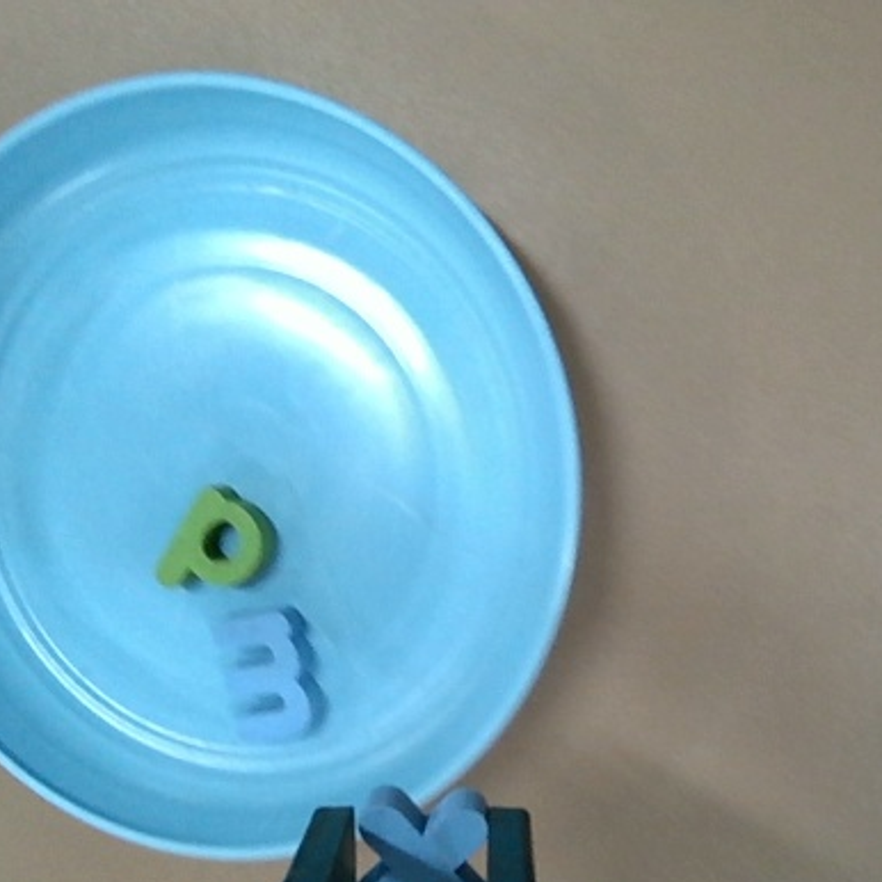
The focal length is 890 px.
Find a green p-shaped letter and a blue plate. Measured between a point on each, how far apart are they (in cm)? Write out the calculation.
Green p-shaped letter: at (225, 542), depth ≈ 24.8 cm
Blue plate: at (195, 284), depth ≈ 24.0 cm
Difference in the image plane ≈ 7.0 cm
Depth difference = 24.8 − 24.0 = 0.8 cm
Straight-line distance = √(difference in the image plane² + depth difference²) = √(7.0² + 0.8²) = 7.0 cm
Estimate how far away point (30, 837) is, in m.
0.284
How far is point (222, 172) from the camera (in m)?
0.229
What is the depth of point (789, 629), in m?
0.227
